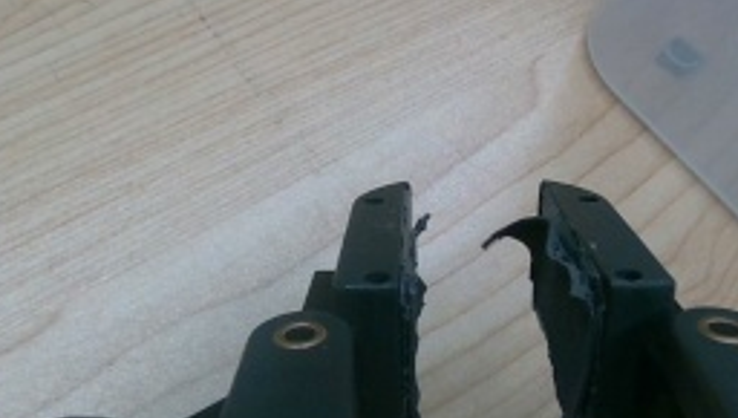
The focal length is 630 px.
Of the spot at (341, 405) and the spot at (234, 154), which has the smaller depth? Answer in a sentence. For the spot at (341, 405) versus the spot at (234, 154), closer to the camera is the spot at (341, 405).
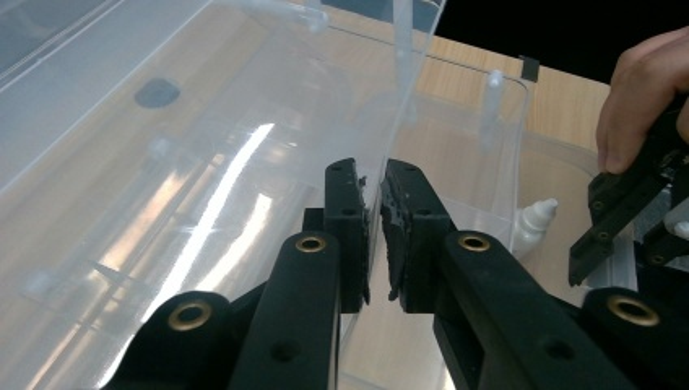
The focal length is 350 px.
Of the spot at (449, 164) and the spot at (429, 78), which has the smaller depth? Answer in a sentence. For the spot at (449, 164) versus the spot at (429, 78), closer to the camera is the spot at (449, 164).
